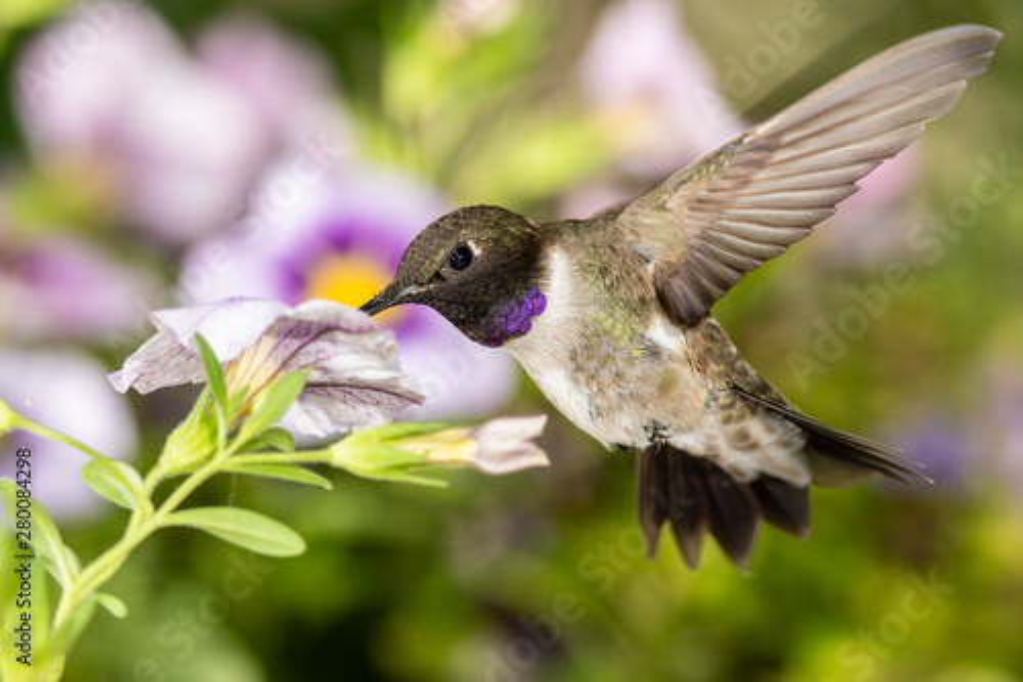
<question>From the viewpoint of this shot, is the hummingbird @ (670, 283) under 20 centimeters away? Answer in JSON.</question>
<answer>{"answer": false}</answer>
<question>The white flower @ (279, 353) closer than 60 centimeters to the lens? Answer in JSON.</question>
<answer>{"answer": true}</answer>
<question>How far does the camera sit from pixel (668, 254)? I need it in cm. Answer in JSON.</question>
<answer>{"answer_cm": 28.5}</answer>
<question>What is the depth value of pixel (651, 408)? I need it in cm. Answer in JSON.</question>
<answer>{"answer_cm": 27.5}</answer>
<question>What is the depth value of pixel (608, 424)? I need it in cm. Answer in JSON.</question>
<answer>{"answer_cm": 26.9}</answer>
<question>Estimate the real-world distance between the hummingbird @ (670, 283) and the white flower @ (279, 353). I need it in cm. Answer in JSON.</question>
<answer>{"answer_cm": 5.9}</answer>
